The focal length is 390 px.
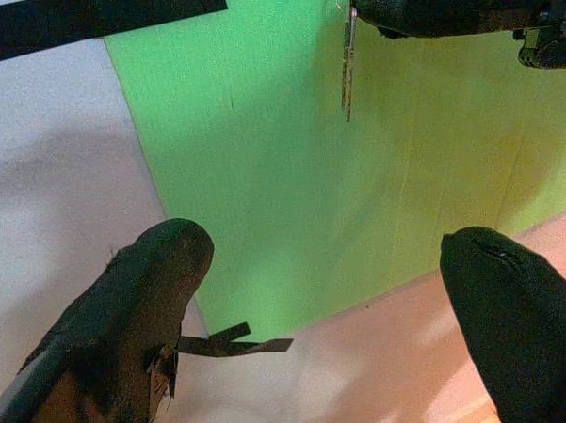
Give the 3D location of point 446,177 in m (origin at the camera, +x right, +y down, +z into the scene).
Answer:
(0.118, -0.025, 0.276)

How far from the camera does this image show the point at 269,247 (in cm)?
24.7

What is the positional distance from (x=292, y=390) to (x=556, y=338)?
1.132 ft

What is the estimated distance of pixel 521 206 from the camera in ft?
1.10

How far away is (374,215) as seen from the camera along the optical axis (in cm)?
26.8

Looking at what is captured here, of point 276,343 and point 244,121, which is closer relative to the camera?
point 244,121

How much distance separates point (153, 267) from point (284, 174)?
0.15 metres

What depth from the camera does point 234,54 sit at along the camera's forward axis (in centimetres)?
17.2

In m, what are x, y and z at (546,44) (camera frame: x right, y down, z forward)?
(0.085, -0.054, 0.122)

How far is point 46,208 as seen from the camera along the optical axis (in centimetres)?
18.2

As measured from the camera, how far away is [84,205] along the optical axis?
18.7 cm

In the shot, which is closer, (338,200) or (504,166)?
(338,200)

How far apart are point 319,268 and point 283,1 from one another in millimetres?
175

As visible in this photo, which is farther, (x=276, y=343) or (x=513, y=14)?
(x=276, y=343)

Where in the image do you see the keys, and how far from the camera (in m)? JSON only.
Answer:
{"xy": [347, 66], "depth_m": 0.195}

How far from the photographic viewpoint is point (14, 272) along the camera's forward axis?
0.634ft

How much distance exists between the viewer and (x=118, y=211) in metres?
0.20

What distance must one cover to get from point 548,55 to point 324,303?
0.740 ft
